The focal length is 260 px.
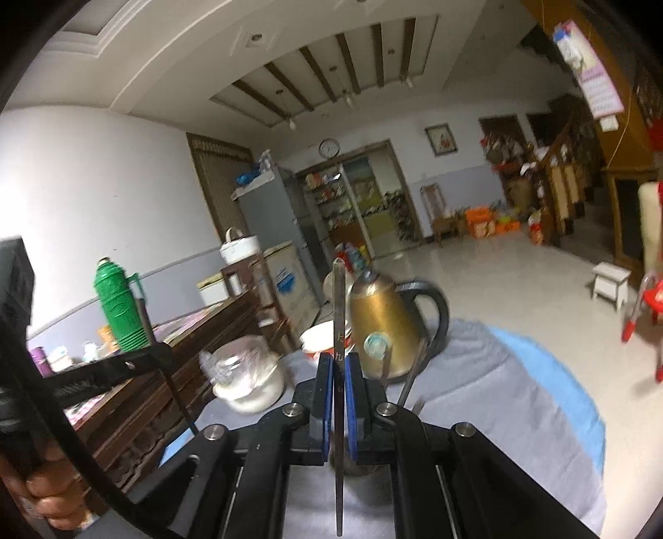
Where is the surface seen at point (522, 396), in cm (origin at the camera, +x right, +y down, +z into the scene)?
(30.8, 17.2, 31.1)

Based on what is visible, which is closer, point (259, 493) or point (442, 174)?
point (259, 493)

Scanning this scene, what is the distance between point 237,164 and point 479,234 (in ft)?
12.64

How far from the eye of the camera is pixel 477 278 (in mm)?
2265

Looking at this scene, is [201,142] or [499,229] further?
[499,229]

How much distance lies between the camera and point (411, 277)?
3.04m

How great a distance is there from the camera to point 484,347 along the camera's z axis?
1.567 ft

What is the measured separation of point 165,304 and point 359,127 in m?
4.17

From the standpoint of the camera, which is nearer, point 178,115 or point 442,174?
point 178,115

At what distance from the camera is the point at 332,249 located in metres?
4.23

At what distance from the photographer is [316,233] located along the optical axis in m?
3.52

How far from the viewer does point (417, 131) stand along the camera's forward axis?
3742 millimetres

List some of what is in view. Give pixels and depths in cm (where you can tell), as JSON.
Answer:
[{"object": "thin grey metal chopstick", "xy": [339, 299]}, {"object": "gold kettle", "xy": [381, 319], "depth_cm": 47.0}, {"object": "metal cup", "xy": [363, 469]}]

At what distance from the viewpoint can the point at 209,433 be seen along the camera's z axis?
6.5cm

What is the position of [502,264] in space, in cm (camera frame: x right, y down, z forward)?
(180.4, -30.0, 232.3)

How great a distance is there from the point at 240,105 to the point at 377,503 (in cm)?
358.2

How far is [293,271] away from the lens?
253.2cm

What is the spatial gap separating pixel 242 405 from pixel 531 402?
589mm
